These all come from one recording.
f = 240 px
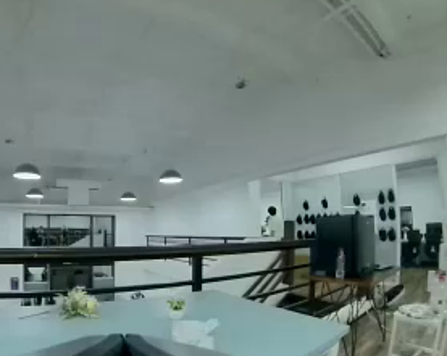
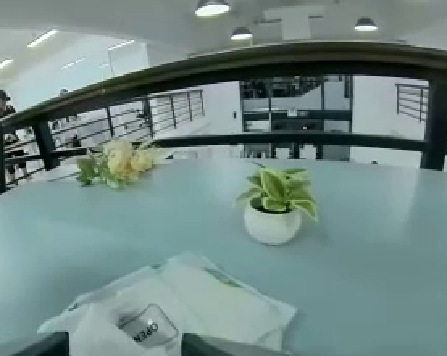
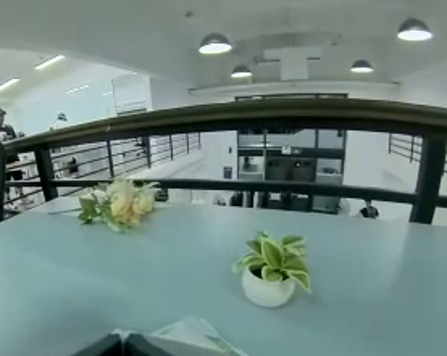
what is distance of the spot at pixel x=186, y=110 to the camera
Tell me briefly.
It's 0.71 metres away.

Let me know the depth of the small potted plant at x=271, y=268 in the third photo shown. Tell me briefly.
Depth: 0.27 metres.

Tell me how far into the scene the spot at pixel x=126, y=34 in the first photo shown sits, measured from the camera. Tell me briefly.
The spot at pixel x=126, y=34 in the first photo shown sits about 2.69 metres away.

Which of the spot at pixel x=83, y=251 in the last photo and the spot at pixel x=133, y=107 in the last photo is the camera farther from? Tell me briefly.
The spot at pixel x=133, y=107 in the last photo is further away.

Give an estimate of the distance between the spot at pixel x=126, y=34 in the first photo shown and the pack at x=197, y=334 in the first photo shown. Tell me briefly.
That's roughly 3.22 metres.

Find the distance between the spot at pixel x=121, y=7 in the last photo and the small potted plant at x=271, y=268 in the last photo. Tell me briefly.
roughly 4.39 metres

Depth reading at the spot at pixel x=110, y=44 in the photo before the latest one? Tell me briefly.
The depth is 4.78 metres.

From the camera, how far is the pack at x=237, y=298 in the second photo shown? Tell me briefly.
Approximately 0.16 metres.

